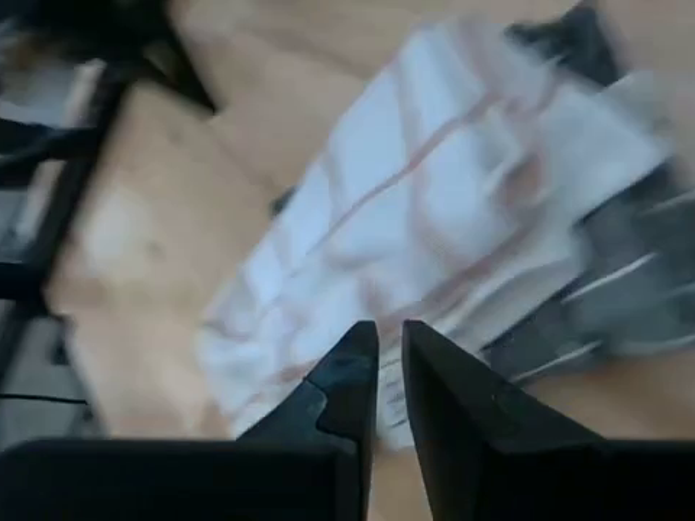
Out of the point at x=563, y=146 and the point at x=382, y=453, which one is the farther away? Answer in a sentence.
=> Comparing how far the point at x=563, y=146 and the point at x=382, y=453 are from the camera, the farther is the point at x=382, y=453.
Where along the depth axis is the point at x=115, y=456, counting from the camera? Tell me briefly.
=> The scene depth at the point at x=115, y=456 is 3.5 cm.
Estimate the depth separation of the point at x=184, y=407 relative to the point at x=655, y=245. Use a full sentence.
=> The depth of the point at x=184, y=407 minus the depth of the point at x=655, y=245 comes out to 22.2 cm.
